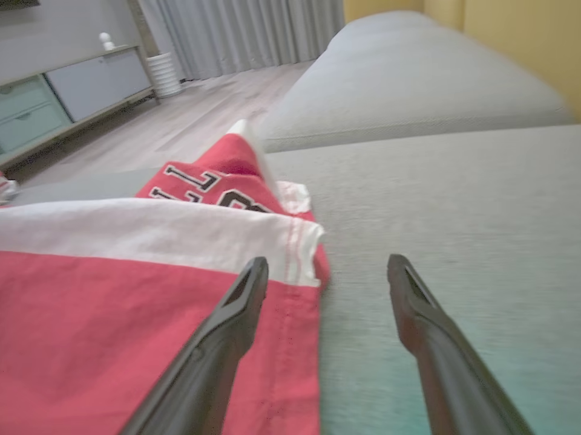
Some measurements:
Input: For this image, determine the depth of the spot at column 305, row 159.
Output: Roughly 31.9 cm
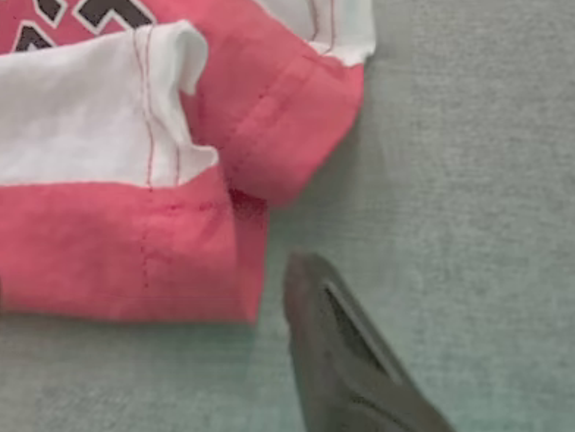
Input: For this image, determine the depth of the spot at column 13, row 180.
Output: Roughly 13.5 cm
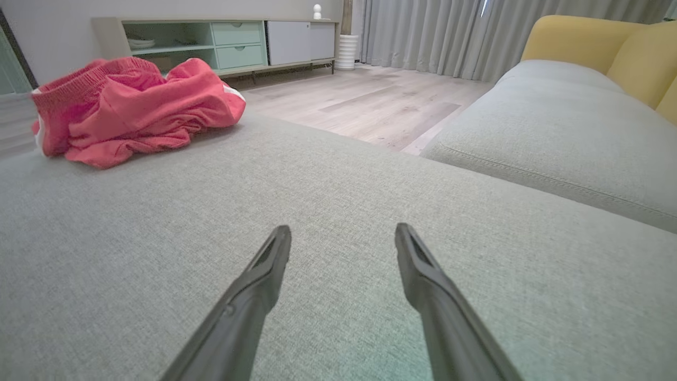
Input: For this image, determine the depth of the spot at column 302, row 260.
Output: Roughly 16.9 cm
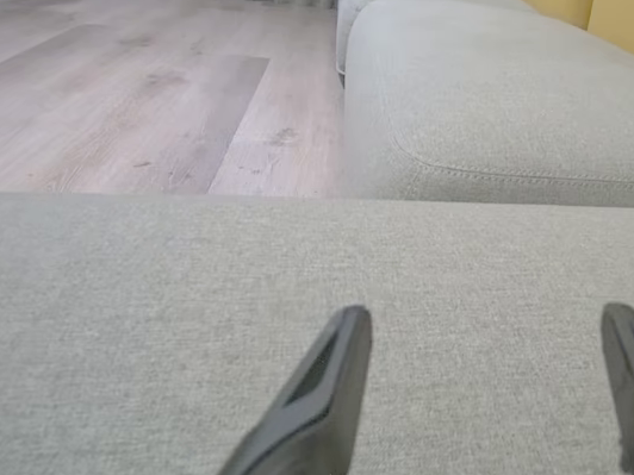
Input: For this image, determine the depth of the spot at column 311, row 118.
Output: Roughly 169.8 cm
